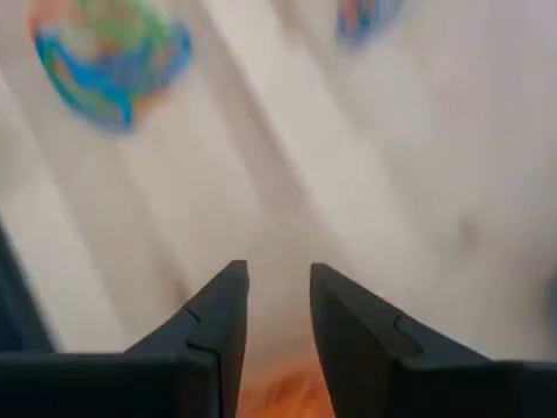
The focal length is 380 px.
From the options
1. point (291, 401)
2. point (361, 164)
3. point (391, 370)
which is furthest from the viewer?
point (361, 164)

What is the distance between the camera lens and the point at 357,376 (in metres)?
0.075

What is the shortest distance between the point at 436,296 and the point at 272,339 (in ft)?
0.329

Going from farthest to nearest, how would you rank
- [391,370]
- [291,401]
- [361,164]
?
[361,164] → [291,401] → [391,370]

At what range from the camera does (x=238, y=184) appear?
0.234m

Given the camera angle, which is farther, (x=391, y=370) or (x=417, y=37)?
(x=417, y=37)

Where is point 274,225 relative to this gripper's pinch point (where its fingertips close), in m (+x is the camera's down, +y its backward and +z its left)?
(-0.009, -0.122, 0.004)

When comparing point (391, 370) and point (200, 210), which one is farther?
point (200, 210)

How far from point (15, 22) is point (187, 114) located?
0.139m

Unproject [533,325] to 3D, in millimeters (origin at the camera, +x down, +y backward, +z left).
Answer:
(67, -227, -145)

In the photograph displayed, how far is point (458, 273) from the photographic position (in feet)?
0.753

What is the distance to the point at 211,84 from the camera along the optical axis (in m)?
0.238

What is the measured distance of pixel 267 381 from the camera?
22.3cm

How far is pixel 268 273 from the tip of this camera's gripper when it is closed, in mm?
122

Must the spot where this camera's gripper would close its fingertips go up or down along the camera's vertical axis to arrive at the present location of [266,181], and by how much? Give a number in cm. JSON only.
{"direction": "up", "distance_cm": 3.6}

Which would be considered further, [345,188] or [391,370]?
[345,188]

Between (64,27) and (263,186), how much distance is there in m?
0.173

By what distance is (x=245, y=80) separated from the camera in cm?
23.8

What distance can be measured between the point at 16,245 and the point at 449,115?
0.937 feet

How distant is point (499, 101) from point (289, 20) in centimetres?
13.7

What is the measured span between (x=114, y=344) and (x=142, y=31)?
0.663ft

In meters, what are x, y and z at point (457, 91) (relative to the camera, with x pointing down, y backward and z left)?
(-0.071, -0.237, -0.108)

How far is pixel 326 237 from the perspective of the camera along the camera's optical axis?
0.231 meters

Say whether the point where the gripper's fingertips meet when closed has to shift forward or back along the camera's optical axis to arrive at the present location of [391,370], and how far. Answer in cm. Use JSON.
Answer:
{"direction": "back", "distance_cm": 4.7}

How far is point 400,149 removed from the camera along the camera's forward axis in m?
0.235

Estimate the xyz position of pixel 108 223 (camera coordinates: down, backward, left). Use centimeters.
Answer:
(0.9, -23.2, 10.9)

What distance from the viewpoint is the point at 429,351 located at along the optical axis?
0.204 feet
